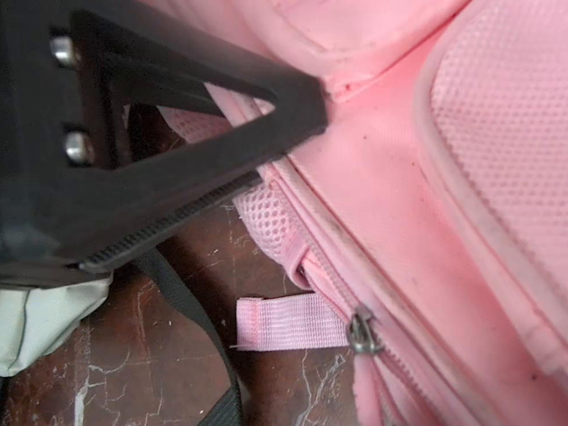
What's the distance to point <114, 334> from the camera position?
Somewhere near 11.7 in.
How far off is point <103, 65> from whoever took this picture?
Its depth is about 4.7 in.
Which one's nearer, point <95, 367> or point <380, 200>?
Point <380, 200>.
If you stretched a string from point <103, 65> straight to point <166, 342>, how long would it be?
Best guess: 7.3 in.
Does point <342, 189> lie farther from the camera than point <166, 342>? Answer yes or no.
no
